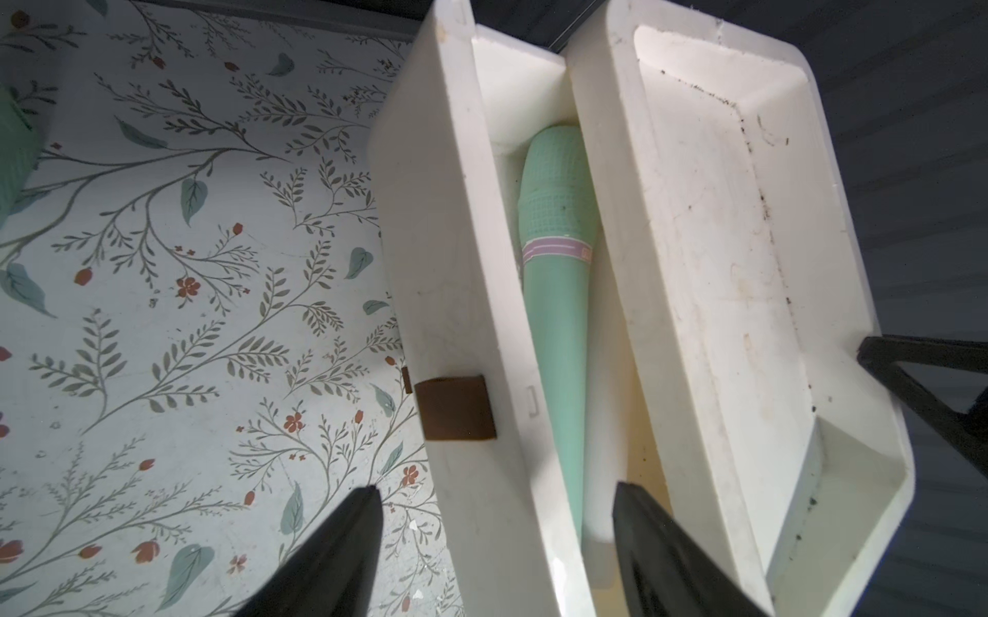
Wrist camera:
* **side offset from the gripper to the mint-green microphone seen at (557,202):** Right: 2.8 centimeters.
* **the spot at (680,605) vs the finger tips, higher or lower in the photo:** Lower.
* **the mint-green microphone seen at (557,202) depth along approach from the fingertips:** 9.4 centimeters.
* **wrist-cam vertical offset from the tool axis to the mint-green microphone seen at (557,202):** Up: 5.8 centimeters.
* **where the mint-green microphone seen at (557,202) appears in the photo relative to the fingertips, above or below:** Above.
